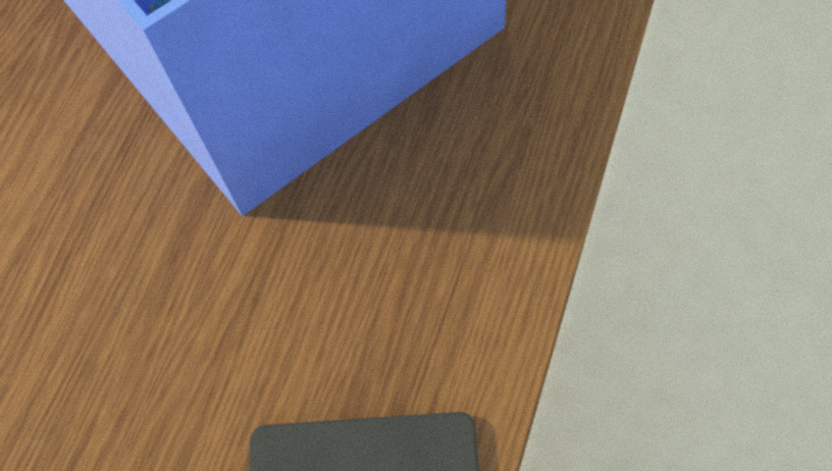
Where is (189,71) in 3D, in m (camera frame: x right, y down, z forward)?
(-0.129, -0.094, 0.507)

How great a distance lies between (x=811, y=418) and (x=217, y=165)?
1.18 metres

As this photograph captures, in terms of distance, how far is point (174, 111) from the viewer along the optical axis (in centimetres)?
58.9

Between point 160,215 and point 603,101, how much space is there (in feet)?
1.14

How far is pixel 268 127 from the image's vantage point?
0.60 m

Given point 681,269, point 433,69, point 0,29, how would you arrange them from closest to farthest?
point 433,69
point 0,29
point 681,269

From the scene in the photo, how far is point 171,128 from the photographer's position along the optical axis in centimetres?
68.4

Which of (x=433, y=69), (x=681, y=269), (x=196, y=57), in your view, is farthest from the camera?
(x=681, y=269)

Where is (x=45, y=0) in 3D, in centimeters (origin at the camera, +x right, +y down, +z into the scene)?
(-31.7, -20.1, 75.8)

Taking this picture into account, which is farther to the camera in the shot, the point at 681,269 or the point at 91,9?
the point at 681,269

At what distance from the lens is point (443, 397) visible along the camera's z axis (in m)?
0.59

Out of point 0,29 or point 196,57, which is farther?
point 0,29

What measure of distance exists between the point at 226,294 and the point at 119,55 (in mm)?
197

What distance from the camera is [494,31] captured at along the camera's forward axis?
28.04 inches

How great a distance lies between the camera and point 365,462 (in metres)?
0.57

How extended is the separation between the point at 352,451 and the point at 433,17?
0.31m

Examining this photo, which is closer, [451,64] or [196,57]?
[196,57]

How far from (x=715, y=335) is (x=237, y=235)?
1.06m

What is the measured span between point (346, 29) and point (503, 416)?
0.27 meters

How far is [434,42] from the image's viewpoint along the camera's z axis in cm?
66.3

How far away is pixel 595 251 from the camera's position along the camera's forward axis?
1558mm

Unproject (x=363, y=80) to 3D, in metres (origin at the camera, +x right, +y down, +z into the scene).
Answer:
(-0.038, -0.111, 0.636)

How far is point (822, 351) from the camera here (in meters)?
1.46
